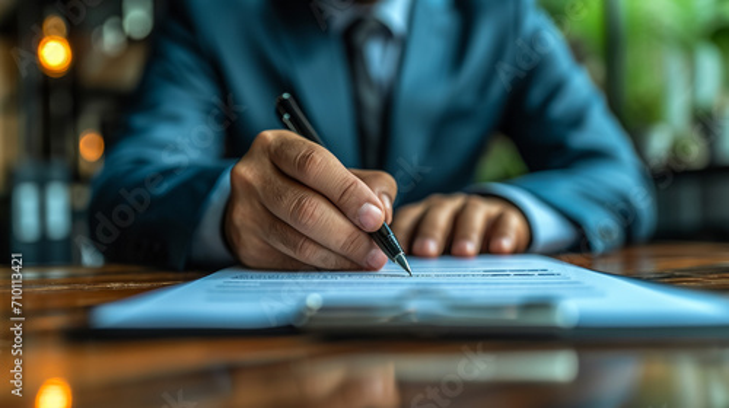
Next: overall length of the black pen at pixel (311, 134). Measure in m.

0.127 m.

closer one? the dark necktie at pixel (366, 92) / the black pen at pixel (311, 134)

The black pen.

